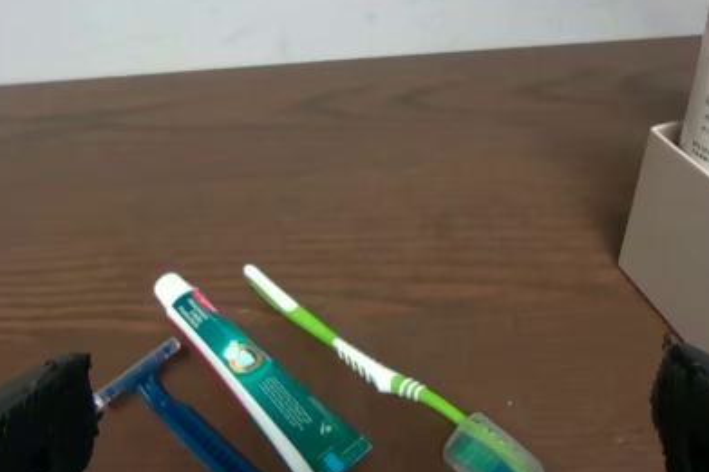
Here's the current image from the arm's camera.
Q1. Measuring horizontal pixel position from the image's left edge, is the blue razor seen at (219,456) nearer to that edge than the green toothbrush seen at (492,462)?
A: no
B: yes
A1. B

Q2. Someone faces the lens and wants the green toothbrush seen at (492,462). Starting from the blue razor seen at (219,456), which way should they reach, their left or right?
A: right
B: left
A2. B

